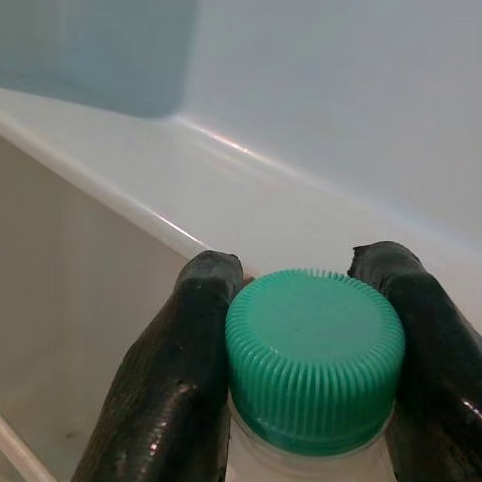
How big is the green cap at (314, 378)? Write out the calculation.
Real span ≈ 3.2 cm
Edge pixels: (314, 271), (314, 454)
Span in pixels = 454 − 271 = 183 px
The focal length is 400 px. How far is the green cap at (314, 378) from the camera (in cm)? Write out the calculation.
Distance from the camera = focal length × real span / span in pixels = 400 × 3.2 / 183 = 7.0 cm
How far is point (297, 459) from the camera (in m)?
0.066
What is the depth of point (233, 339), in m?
0.065
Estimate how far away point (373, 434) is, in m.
0.066
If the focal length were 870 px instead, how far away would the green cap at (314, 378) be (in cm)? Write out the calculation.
Distance from the camera = focal length × real span / span in pixels = 870 × 3.2 / 183 = 15.2 cm
